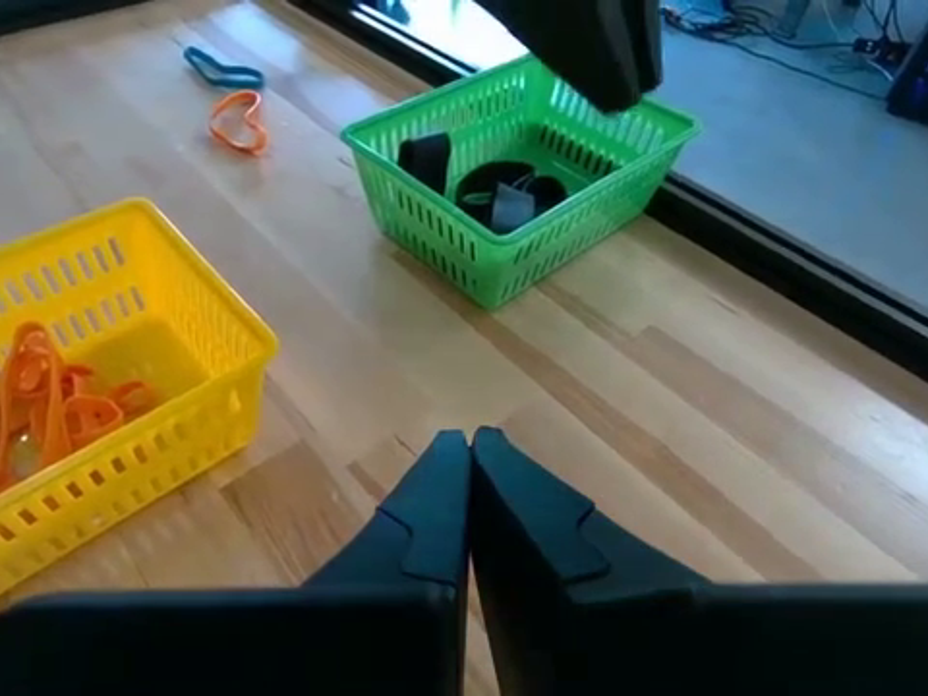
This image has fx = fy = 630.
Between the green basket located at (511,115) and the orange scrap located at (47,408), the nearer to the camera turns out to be the orange scrap.
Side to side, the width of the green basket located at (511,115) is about 16.1 cm.
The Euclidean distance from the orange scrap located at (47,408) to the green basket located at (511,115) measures 29.2 cm.
